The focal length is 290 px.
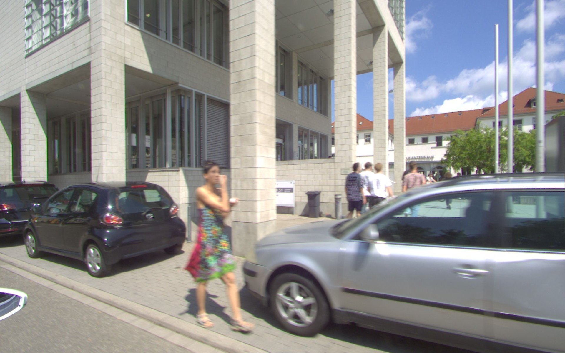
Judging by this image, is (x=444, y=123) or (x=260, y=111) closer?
(x=260, y=111)

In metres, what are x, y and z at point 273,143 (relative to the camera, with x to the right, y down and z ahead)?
(-0.18, -0.73, 5.80)

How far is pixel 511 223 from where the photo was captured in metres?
2.05

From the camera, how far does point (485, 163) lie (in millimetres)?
22678

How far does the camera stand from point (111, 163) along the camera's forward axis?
8.35 m

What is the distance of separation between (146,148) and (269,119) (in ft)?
26.6

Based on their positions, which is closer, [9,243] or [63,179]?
[9,243]

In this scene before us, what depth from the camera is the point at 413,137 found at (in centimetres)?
6488

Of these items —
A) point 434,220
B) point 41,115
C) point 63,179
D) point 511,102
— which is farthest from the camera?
point 63,179

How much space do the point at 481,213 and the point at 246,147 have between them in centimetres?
389

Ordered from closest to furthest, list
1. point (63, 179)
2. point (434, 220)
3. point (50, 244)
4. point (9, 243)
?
point (434, 220) < point (50, 244) < point (9, 243) < point (63, 179)

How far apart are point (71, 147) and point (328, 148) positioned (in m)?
16.8

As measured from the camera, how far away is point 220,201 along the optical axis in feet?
9.67

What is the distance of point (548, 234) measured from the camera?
3047mm

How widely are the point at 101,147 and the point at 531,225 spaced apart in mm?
9481

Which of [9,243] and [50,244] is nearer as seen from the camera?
[50,244]

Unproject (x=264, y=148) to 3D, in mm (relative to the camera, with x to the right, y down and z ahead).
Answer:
(-353, -609, 5552)

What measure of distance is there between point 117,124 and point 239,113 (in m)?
4.99

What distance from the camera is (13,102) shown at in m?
12.8

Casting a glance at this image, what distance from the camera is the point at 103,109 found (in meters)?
8.19

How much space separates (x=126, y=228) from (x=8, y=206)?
4.10 metres

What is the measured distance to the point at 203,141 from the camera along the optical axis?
38.0 feet

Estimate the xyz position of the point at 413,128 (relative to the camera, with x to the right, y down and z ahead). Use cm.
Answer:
(3034, -1193, 6704)
